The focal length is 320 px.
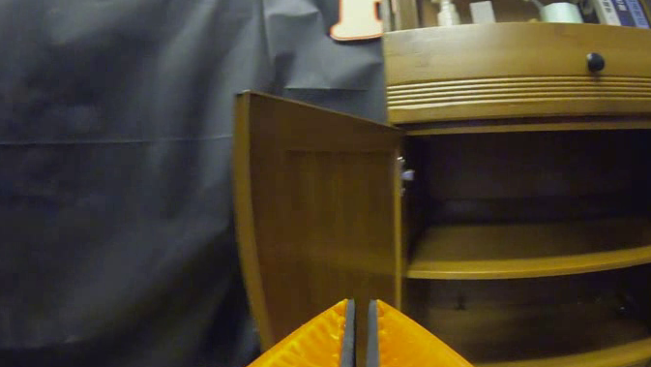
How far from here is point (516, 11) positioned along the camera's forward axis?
578 millimetres

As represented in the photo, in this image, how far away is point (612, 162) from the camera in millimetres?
463

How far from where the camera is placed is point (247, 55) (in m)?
0.707

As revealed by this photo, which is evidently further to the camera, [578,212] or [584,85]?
[578,212]

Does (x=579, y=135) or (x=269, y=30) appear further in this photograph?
(x=269, y=30)

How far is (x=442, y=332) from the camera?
599 millimetres

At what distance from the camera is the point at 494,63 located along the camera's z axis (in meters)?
0.314

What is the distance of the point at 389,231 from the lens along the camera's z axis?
0.361 m

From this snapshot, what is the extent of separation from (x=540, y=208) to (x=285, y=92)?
70.1 cm

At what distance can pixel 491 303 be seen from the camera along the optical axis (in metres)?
0.654

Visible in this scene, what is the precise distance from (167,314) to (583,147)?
0.964 m

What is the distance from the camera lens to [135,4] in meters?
0.465

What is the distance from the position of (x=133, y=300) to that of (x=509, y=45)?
0.753m

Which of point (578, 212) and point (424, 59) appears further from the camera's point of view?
point (578, 212)

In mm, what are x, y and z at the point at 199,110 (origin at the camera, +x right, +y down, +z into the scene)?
(-264, -163, 589)

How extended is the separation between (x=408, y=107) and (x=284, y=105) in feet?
0.605

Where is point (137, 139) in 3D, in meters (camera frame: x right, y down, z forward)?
(-0.347, -0.081, 0.489)

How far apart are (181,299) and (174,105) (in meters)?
0.438

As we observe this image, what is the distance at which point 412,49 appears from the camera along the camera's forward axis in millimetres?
361

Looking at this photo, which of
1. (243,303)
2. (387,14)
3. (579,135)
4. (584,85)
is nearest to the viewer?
(584,85)

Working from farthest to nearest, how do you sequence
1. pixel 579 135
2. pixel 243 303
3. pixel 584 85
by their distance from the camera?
pixel 243 303
pixel 579 135
pixel 584 85

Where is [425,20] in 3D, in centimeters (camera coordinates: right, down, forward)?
(26.0, -50.3, 70.3)

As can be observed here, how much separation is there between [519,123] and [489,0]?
59.7 cm
